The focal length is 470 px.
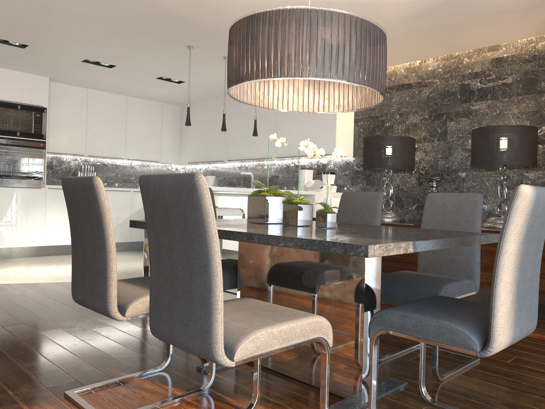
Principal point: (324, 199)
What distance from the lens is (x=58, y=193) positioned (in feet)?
21.8

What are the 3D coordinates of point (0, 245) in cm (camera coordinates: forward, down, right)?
(613, 59, -424)

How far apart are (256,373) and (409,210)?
12.6ft

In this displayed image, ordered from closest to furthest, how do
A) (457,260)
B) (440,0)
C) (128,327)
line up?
(457,260)
(128,327)
(440,0)

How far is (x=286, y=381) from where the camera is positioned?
2308mm

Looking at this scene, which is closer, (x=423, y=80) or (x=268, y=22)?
(x=268, y=22)

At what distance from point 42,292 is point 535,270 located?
4.18m

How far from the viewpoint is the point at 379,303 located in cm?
211

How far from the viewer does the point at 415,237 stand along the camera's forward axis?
1.82 meters

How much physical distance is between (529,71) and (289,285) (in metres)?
3.61

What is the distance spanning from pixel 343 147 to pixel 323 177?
0.48 meters

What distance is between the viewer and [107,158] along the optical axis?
24.5 feet

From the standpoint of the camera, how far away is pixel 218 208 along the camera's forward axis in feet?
13.5

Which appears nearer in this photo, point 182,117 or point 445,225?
point 445,225

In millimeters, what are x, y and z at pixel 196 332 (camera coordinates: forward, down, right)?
(1395, 395, -380)

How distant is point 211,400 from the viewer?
2.07 meters

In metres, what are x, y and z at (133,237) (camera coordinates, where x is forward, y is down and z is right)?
(7.47, 0.60, -3.03)

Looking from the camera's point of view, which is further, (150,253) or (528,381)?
(528,381)

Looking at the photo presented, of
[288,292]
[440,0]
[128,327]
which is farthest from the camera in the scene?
[440,0]

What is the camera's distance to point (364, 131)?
236 inches

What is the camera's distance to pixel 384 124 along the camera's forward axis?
228 inches

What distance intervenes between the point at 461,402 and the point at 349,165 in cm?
424

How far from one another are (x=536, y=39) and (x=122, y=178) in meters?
6.53
